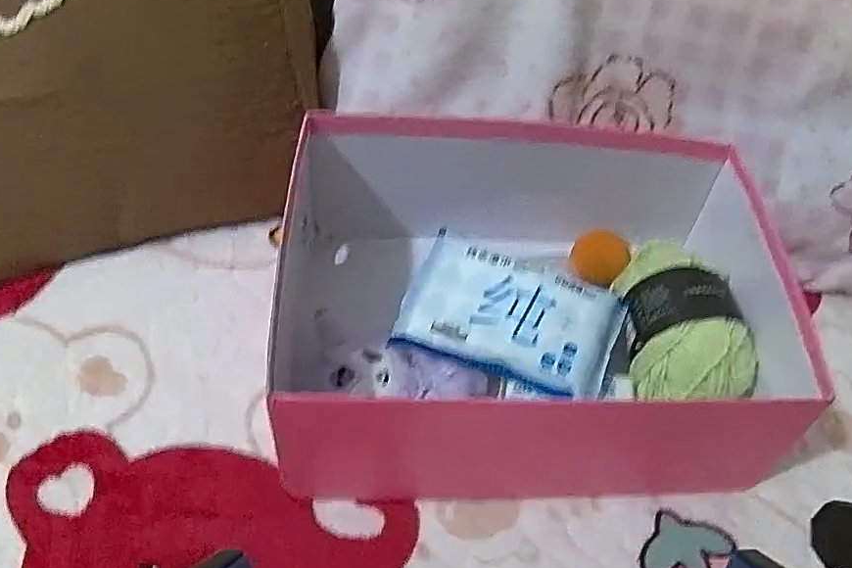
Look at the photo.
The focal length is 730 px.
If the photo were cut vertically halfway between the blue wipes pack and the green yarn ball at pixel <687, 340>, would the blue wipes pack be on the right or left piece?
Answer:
left
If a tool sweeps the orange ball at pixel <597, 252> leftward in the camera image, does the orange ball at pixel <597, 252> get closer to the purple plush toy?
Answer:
yes
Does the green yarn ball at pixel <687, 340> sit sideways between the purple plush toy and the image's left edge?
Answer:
no
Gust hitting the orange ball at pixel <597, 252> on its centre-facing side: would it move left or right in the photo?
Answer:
right
